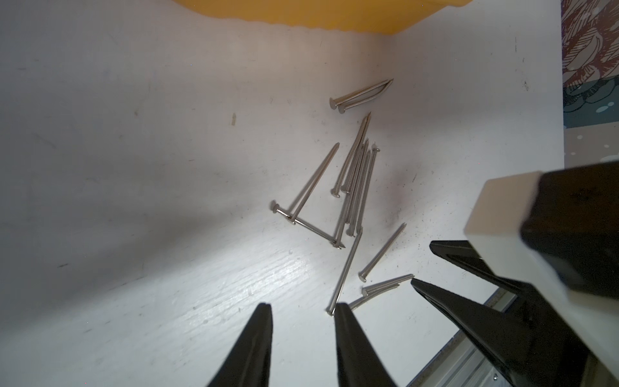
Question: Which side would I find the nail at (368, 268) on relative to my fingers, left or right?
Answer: Right for the nail at (368, 268).

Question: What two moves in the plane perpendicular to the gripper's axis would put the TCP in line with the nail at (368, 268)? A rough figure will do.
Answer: It's 6 centimeters right and 7 centimeters down.

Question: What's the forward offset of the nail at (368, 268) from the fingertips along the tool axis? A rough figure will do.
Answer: That'd be 9 centimeters.

